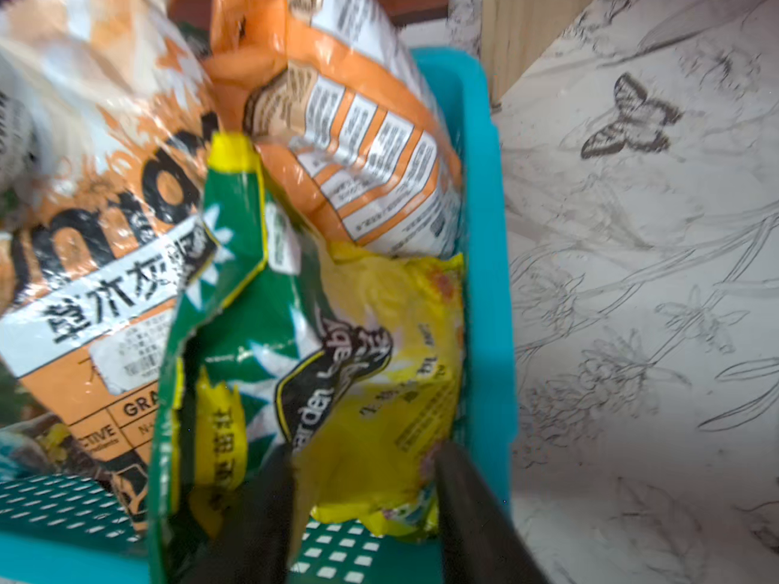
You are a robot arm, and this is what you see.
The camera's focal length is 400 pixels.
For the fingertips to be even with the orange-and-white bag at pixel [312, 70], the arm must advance 0.11 m.
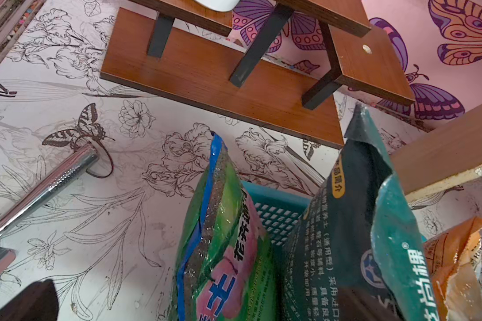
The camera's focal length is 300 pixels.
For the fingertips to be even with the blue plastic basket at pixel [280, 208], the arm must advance 0.21 m.
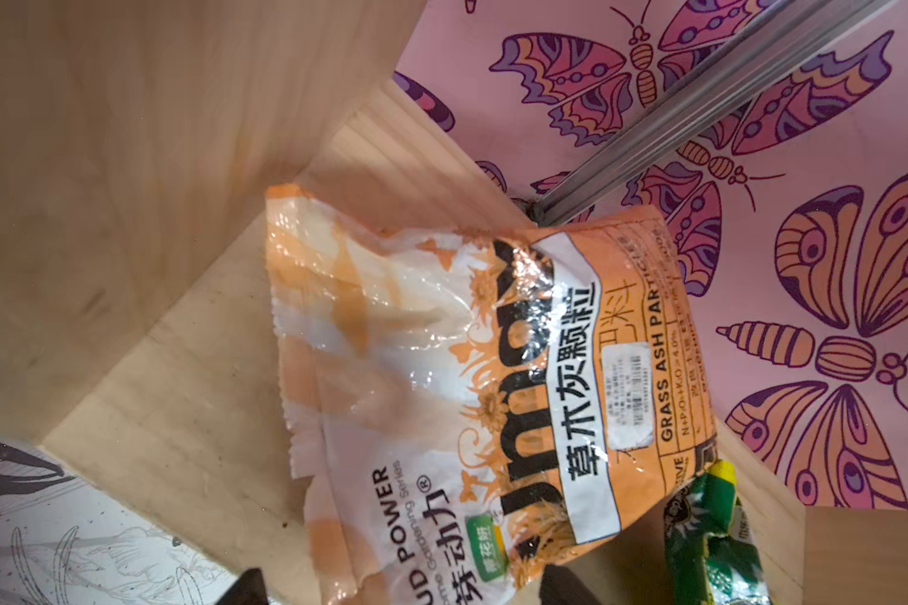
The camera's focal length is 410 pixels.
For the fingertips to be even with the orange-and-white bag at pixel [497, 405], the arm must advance 0.06 m.
